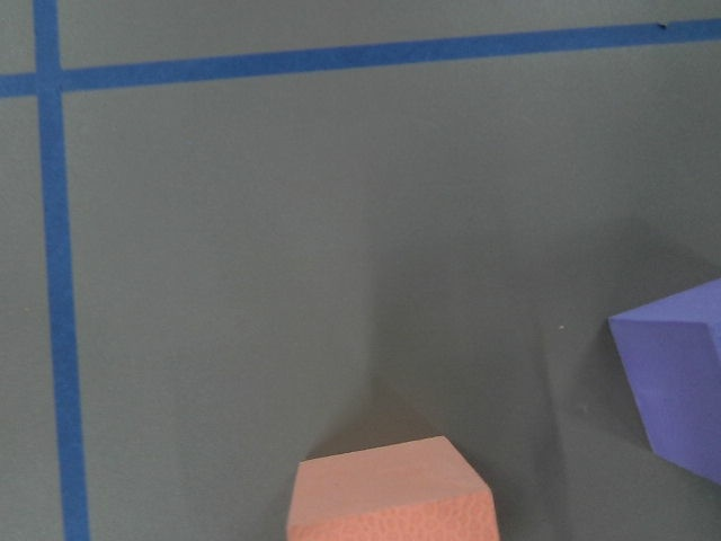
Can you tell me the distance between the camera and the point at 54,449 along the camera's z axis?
0.207m

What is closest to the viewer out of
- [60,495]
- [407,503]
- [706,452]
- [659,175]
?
[407,503]

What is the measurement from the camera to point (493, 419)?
216 mm

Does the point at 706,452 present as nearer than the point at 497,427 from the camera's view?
Yes

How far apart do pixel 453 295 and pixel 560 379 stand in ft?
0.186

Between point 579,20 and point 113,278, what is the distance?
0.749ft

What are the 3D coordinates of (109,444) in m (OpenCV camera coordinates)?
(-0.100, 0.069, 0.209)

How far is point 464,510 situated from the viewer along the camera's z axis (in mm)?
146

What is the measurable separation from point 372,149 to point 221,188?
6.5 centimetres

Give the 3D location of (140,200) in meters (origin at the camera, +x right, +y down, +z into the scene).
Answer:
(-0.091, -0.030, 0.215)

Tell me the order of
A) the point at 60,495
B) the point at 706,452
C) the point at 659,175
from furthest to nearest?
the point at 659,175 → the point at 60,495 → the point at 706,452

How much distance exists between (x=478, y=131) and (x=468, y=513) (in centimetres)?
15.1

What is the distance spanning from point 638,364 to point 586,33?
0.144m

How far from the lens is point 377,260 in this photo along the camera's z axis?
8.60 inches

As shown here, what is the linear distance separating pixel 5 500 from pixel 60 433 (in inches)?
1.33

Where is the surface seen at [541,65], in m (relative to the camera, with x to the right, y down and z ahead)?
(0.079, -0.090, 0.228)

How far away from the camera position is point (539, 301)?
22.1cm

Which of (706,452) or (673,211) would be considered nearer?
(706,452)

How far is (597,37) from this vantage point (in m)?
0.229

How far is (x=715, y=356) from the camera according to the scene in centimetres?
16.3

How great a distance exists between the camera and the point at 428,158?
0.730 feet

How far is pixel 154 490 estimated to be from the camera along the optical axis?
0.684ft
